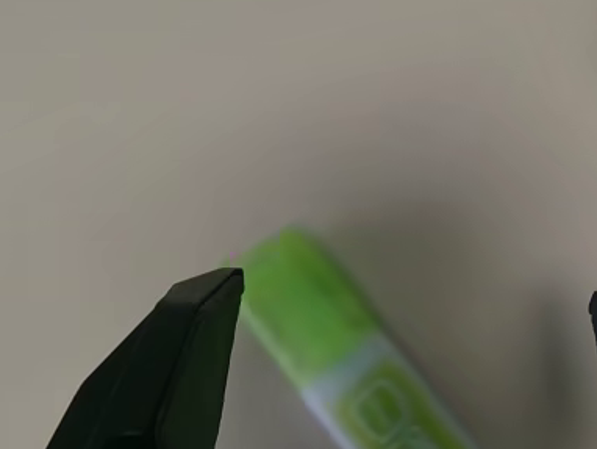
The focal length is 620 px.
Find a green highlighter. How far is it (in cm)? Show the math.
Position in the image: (305, 308)
Edge pixels: (329, 432), (412, 369)
Apparent size = sqrt((412 - 329)^2 + (432 - 369)^2) = 104 px
True size ≈ 2.3 cm
Depth = focal length * true size / apparent size = 620 * 2.3 / 104 = 13.7 cm
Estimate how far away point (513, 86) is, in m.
0.165
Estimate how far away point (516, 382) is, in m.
0.151
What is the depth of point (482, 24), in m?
0.169
